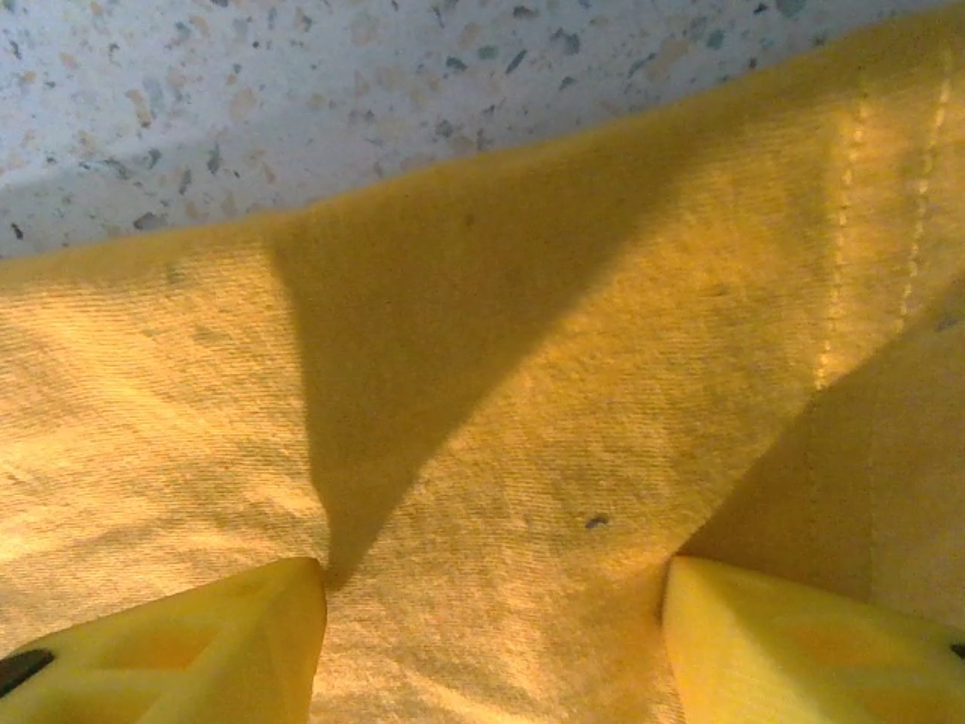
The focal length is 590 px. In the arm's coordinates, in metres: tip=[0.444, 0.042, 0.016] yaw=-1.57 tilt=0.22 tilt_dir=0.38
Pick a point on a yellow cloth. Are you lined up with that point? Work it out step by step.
Yellow cloth: pixel (480, 383)
Spot straight below the gripper: (494, 583)
Error right in the picture ≈ -0.001 m
Error up in the picture ≈ 0.033 m
Picture right, in the arm's axes = (cos(yaw), sin(yaw)) = (cos(-1.57), sin(-1.57)) = (0.001, -1.000)
Picture up, in the arm's axes = (-sin(yaw), cos(yaw)) = (1.000, 0.001)
Move = error right × picture right + error up × picture up = -0.001 × (0.001, -1.000) + 0.033 × (1.000, 0.001) = (0.033, 0.001) m
New position = tip + move = (0.444, 0.042) + (0.033, 0.001) = (0.477, 0.043) m
Length of the move = √(0.033² + 0.001²) = 0.033 m
Lined up (within 0.02 m)? 0.033 ≥ 0.02, so no
